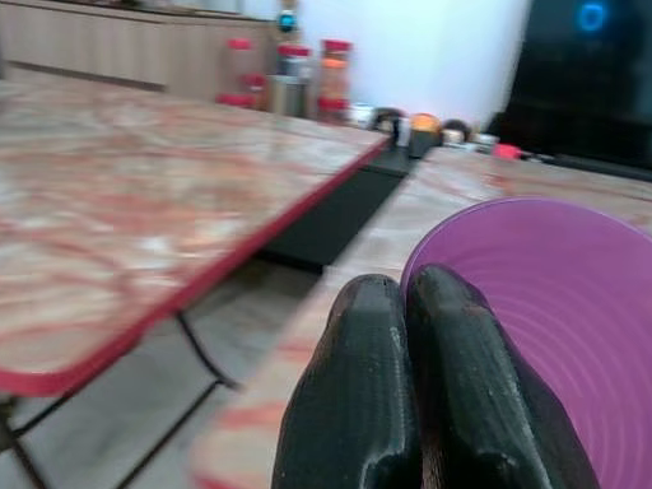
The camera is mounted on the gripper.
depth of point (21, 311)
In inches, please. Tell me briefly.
Along the camera's viewing axis, point (21, 311) is 15.0 in out.
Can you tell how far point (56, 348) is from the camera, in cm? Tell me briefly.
Point (56, 348) sits 34.6 cm from the camera.
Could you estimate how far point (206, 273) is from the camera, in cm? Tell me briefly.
In camera coordinates, point (206, 273) has a depth of 46.6 cm.
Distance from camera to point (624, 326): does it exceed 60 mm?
Yes
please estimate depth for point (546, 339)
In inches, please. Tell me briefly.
Looking through the camera, point (546, 339) is about 5.3 in away.
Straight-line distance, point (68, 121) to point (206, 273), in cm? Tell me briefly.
Point (68, 121) and point (206, 273) sit about 62.3 cm from each other.
